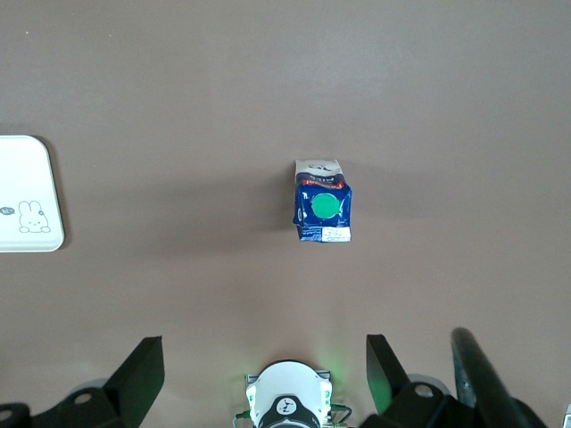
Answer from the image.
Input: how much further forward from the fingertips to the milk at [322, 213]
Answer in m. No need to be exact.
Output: About 0.28 m along the axis.
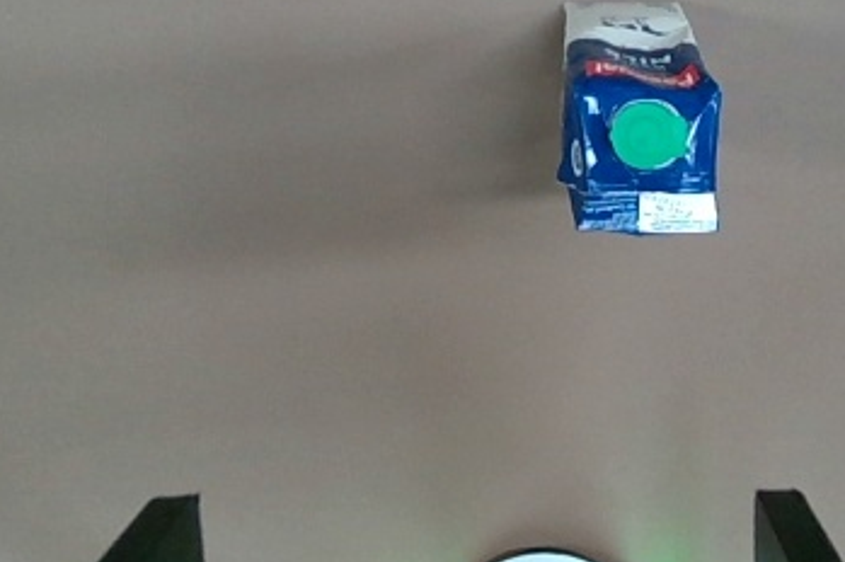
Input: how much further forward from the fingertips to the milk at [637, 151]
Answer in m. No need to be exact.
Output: About 0.27 m along the axis.
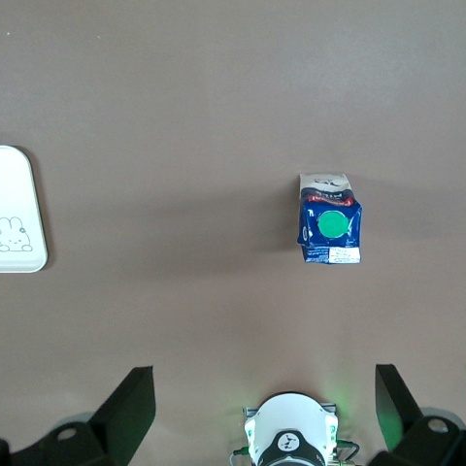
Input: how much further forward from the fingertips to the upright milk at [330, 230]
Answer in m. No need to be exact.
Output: About 0.28 m along the axis.
